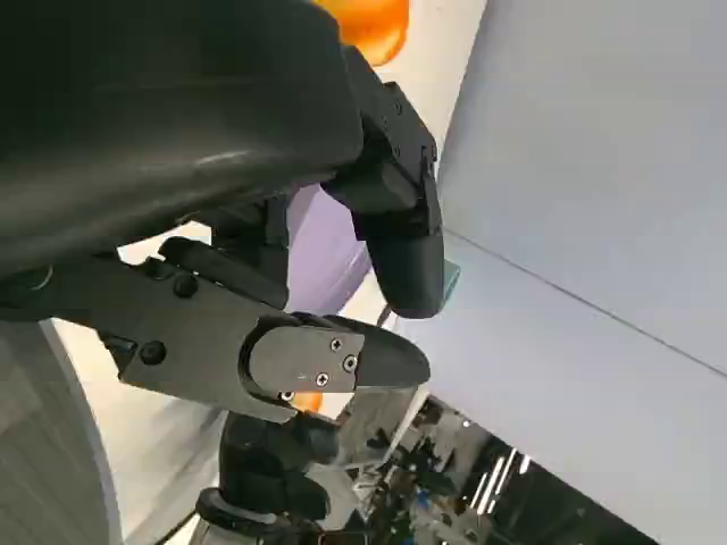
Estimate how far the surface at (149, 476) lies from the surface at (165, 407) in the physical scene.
7 cm.
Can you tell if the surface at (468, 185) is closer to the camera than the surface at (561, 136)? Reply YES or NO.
NO.
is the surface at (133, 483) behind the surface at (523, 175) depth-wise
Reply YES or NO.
NO.
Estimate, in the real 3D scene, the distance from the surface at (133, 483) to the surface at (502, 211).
54 cm.
